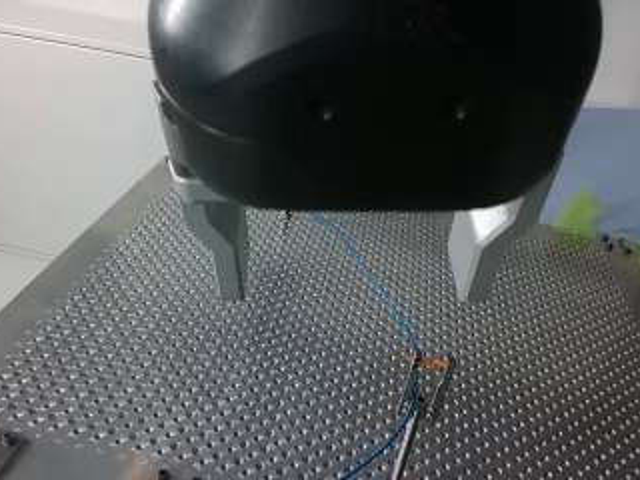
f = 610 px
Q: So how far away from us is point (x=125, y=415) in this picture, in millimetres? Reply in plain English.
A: The camera is separated from point (x=125, y=415) by 574 millimetres.
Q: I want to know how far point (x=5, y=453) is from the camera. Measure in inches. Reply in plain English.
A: The distance between the lens and point (x=5, y=453) is 20.2 inches.
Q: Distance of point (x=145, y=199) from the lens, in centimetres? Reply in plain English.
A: From where the picture was taken, point (x=145, y=199) is about 94.8 centimetres away.
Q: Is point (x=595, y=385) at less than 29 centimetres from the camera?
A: No.
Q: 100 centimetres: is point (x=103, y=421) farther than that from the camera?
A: No.
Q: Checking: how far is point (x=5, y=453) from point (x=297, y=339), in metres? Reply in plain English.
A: Straight-line distance, point (x=5, y=453) to point (x=297, y=339): 0.318 metres.
